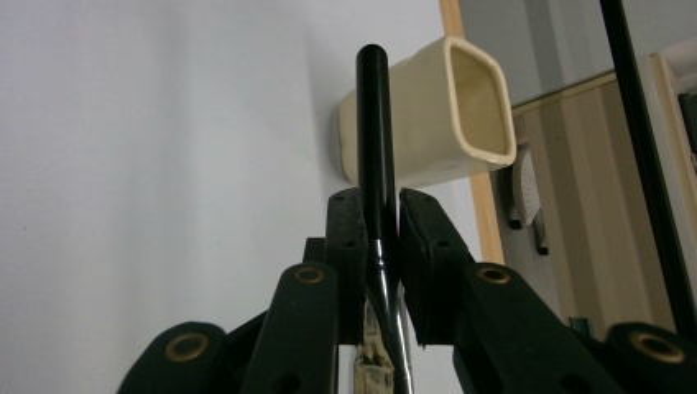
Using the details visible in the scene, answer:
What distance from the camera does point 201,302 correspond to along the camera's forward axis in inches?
7.80

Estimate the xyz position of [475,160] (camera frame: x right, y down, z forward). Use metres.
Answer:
(0.078, -0.022, 0.217)

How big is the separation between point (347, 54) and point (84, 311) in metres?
0.266

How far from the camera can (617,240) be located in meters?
1.142

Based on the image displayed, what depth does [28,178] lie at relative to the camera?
0.159m

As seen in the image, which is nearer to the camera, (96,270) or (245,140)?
(96,270)

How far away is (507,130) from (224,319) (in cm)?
22.7

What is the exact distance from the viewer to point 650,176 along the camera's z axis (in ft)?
2.791

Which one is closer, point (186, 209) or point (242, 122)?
point (186, 209)

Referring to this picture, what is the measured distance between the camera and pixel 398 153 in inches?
9.29

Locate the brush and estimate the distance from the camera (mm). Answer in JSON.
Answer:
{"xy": [373, 155], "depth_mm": 94}

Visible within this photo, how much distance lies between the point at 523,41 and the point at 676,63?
464mm

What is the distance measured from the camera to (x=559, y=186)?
4.203 feet

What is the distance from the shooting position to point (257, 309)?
219 mm

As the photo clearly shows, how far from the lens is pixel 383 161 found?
9.3 cm

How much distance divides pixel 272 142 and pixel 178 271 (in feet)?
0.340

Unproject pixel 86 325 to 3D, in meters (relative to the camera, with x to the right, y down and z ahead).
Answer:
(-0.120, 0.060, 0.163)

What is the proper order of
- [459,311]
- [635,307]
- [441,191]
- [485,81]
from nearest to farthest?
1. [459,311]
2. [485,81]
3. [441,191]
4. [635,307]
